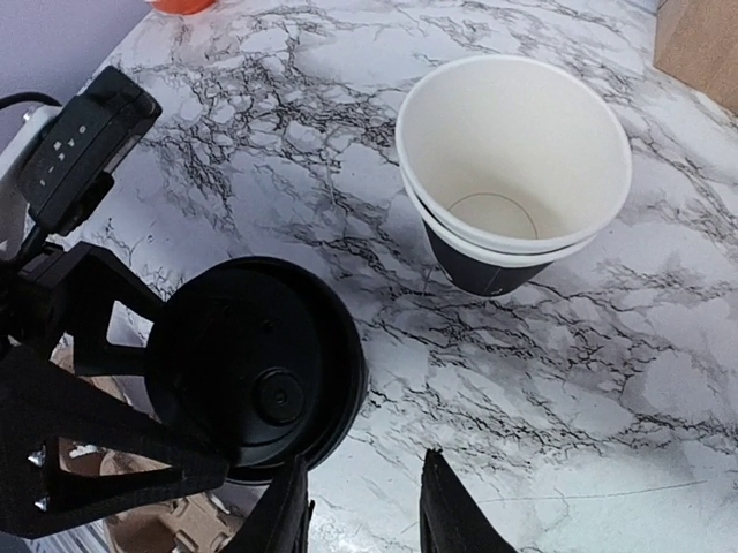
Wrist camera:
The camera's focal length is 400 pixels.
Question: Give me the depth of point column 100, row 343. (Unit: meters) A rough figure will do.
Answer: about 0.17 meters

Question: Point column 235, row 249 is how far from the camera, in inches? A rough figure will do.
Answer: about 11 inches

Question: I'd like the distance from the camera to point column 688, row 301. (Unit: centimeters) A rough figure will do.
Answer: about 21 centimeters

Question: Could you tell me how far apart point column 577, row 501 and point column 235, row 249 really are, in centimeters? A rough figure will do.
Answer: about 29 centimeters

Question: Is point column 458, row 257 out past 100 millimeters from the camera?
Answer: yes

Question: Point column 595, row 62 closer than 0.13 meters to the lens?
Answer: no

